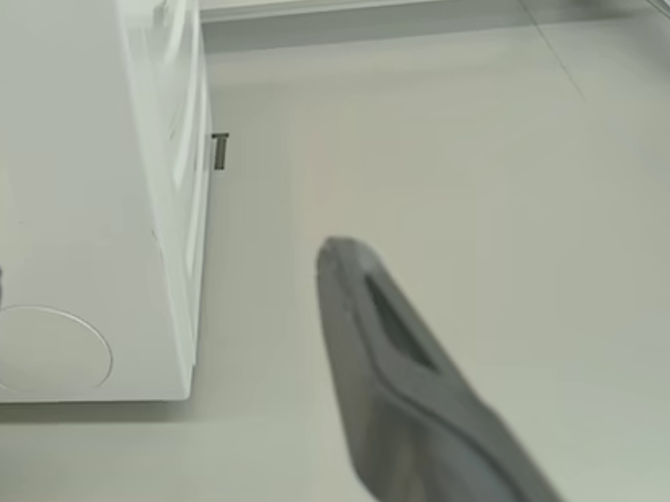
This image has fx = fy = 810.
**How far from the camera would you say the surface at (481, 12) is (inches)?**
About 46.5 inches

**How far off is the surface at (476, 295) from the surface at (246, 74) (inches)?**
About 19.0 inches

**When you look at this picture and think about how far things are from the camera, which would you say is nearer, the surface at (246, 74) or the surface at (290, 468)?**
The surface at (290, 468)

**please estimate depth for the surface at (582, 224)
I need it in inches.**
About 32.6 inches

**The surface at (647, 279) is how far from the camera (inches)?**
About 30.3 inches

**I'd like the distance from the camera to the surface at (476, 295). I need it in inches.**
About 29.6 inches

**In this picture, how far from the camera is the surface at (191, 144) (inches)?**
About 28.2 inches

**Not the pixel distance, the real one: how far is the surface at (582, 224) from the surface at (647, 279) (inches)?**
About 3.3 inches

